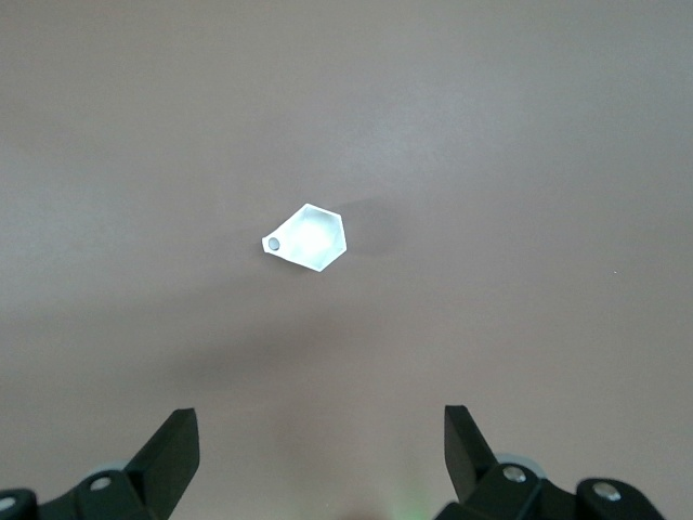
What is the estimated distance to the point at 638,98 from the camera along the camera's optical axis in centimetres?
58.4

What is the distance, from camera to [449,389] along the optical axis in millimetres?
660

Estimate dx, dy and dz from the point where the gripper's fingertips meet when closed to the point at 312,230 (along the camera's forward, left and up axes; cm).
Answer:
(42.1, 4.1, 10.4)

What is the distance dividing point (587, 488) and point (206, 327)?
0.620 metres

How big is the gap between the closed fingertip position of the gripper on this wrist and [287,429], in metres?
0.560

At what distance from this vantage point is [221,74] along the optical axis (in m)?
0.586

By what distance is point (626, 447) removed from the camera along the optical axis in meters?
0.673

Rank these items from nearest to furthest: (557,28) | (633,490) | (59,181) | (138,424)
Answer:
(633,490) < (557,28) < (59,181) < (138,424)

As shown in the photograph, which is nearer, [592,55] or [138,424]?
[592,55]

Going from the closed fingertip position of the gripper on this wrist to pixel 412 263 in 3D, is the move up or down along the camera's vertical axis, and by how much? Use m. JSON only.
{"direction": "up", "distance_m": 0.057}

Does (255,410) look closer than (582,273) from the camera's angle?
No

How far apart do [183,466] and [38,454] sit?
0.749 meters

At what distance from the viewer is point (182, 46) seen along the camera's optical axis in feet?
1.905

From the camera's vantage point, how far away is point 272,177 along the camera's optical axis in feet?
1.999

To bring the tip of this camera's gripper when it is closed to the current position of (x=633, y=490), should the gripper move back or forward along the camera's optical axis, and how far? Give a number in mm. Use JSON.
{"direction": "back", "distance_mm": 68}

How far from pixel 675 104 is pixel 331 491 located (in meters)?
0.783

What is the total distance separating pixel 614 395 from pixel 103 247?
827 mm

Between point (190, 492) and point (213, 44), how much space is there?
2.306 feet

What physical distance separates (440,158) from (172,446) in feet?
1.789

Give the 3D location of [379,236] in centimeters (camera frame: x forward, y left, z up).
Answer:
(62.2, -4.5, 3.7)

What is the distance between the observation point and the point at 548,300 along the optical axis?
634 millimetres

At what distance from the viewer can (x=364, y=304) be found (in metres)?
0.639

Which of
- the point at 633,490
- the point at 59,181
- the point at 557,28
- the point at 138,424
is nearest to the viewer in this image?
the point at 633,490

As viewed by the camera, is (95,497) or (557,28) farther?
(557,28)

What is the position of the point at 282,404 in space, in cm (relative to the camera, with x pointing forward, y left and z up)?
(66.8, 10.7, -22.8)

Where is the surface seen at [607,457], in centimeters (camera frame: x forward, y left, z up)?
(67.6, -42.2, -32.0)

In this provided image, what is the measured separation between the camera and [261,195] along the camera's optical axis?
0.614 meters
